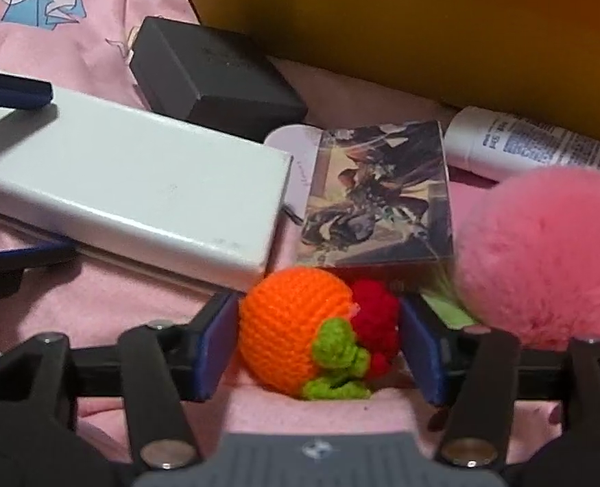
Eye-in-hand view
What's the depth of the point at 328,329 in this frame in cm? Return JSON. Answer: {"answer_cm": 13.2}
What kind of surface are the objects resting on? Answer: pink fabric
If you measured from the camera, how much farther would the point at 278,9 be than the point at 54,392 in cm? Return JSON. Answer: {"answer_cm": 18.9}
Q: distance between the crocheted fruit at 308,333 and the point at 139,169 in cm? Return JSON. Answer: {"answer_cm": 9.2}
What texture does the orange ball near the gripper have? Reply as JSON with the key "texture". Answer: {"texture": "crocheted"}
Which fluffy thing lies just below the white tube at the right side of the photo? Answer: a pink fluffy ball
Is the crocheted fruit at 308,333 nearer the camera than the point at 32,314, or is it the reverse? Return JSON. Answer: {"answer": "crocheted fruit at 308,333"}
